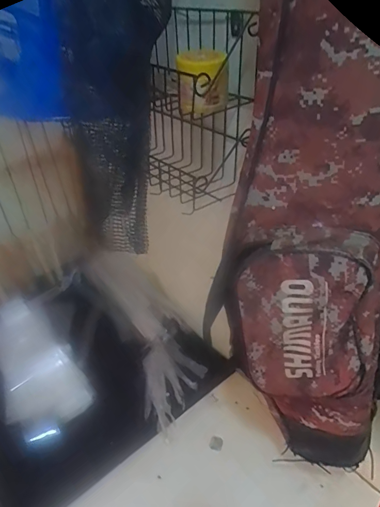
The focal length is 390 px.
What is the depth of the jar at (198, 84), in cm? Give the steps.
Endpoints: (198, 49), (198, 117)
Actual span ≈ 8.8 cm
Span in the image = 117 - 49 = 68 px
Depth = focal length · actual span / span in the image = 390 · 8.8 / 68 = 50.5 cm
